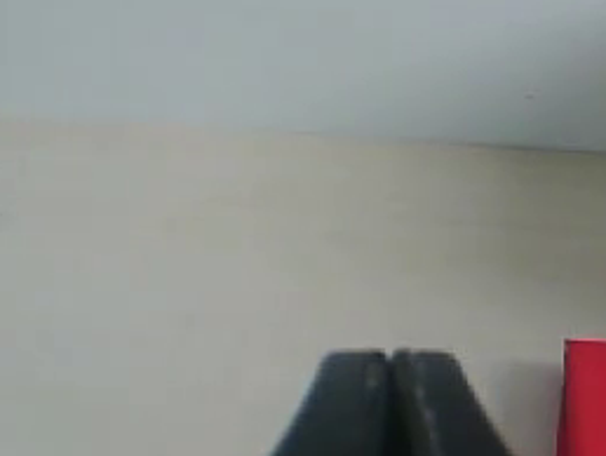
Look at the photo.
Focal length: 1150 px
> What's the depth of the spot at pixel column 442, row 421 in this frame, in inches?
That's 4.0 in.
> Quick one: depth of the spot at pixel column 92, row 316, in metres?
The spot at pixel column 92, row 316 sits about 0.555 m away.
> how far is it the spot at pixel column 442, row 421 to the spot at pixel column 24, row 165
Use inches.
My estimate is 24.8 in.
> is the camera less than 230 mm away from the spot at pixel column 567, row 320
no
